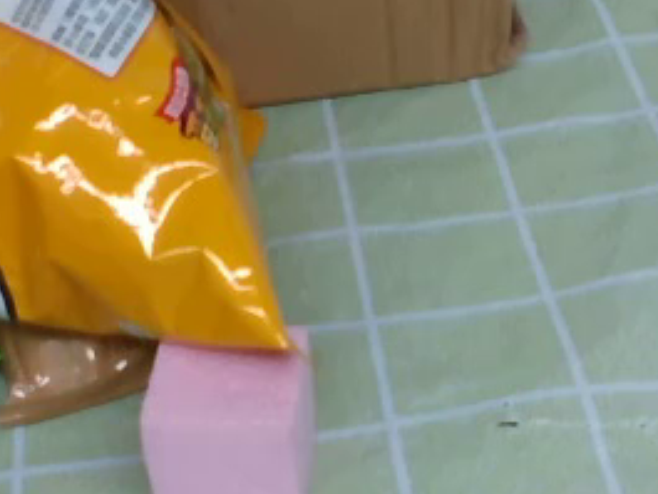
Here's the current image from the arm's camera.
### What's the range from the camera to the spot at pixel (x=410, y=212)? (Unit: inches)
Approximately 18.2 in.

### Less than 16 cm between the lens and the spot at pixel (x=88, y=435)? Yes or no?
No.

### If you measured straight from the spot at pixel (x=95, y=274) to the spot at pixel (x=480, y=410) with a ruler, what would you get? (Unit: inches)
Approximately 4.3 in.

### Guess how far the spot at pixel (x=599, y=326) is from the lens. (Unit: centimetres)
Approximately 41.6 cm.

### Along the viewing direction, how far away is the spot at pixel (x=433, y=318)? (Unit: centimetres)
Approximately 42.4 cm.

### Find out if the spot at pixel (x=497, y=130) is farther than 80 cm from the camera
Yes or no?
No.

